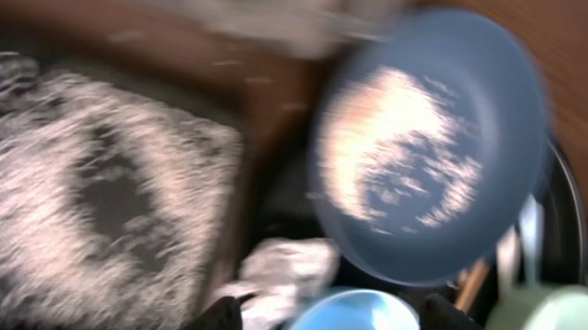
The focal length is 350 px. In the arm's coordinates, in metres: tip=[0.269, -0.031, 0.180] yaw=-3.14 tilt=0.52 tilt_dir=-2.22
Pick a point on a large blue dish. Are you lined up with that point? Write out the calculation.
Large blue dish: at (448, 47)
Spot straight below the gripper: (251, 222)
Gap right in the image ~ 0.147 m
Gap up in the image ~ 0.138 m
Image right, in the arm's axes = (cos(yaw), sin(yaw)) = (cos(-3.14), sin(-3.14)) = (-1.000, -0.002)
Image up, in the arm's axes = (-sin(yaw), cos(yaw)) = (0.002, -1.000)
Move = gap right * image right + gap up * image up = 0.147 * (-1.000, -0.002) + 0.138 * (0.002, -1.000) = (-0.147, -0.138) m
Target = tip + move = (0.269, -0.031) + (-0.147, -0.138) = (0.122, -0.169) m
Distance to move = sqrt((-0.147)**2 + (-0.138)**2) = 0.202 m
Lined up (within 0.02 m)? 0.202 >= 0.02, so no
